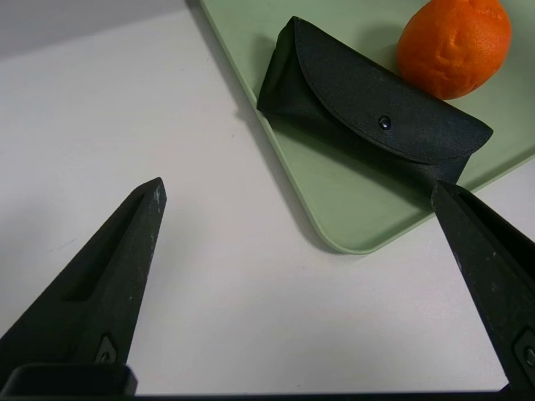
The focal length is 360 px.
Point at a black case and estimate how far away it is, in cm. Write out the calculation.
Pixel: (330, 92)
Edge pixels: (271, 59), (462, 169)
Apparent size = sqrt((462 - 271)^2 + (169 - 59)^2) = 220 px
Real size: about 15.9 cm
Depth = focal length * real size / apparent size = 360 * 15.9 / 220 = 26.0 cm
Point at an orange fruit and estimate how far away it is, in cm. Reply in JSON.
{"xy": [454, 40], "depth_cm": 24.1}
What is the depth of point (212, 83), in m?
0.265
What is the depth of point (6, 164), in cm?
22.1
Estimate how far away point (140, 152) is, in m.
0.242
